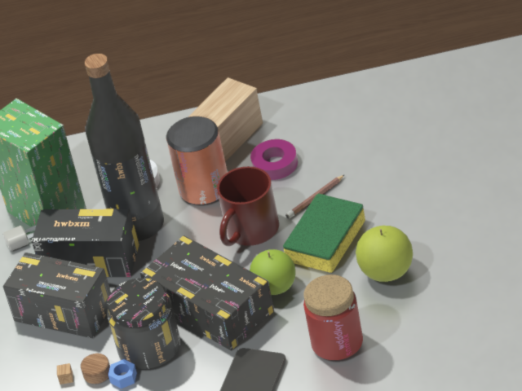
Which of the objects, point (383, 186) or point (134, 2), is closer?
point (383, 186)

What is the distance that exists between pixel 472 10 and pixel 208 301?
1713 mm

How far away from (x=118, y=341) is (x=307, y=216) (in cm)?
33.2

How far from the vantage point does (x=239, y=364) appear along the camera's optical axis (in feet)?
9.413

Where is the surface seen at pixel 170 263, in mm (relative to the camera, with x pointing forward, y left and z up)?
(2951, 122, -92)

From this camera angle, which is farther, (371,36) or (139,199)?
(371,36)

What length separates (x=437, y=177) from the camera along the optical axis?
121.44 inches

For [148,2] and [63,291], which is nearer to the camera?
[63,291]

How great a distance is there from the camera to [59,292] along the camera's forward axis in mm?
2927

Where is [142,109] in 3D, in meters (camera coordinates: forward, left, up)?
(4.371, 0.236, 0.171)

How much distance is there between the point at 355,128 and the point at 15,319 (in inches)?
22.64

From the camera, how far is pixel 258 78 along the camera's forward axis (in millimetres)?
4388

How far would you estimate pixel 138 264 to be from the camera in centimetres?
304.5

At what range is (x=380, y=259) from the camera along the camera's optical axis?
114.31 inches

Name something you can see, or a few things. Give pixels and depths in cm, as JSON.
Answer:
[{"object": "box", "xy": [211, 292], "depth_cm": 290.0}, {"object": "cylinder", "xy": [95, 368], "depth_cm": 288.5}]

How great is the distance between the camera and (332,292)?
281.2cm

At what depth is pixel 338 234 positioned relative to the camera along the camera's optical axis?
298.6 cm

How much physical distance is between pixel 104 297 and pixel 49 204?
7.23 inches
